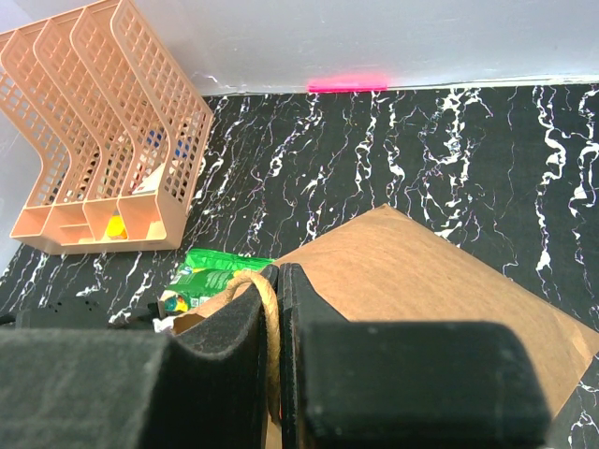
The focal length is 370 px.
* **distance between the surface at (522, 240) and the surface at (324, 138):** 36 cm
* **nearest to cam (the surface at (534, 15)|the surface at (228, 58)):** the surface at (534, 15)
* **closer: the surface at (324, 138) or the surface at (522, 240):** the surface at (522, 240)
* **the surface at (182, 264) distance to camera:** 63 cm
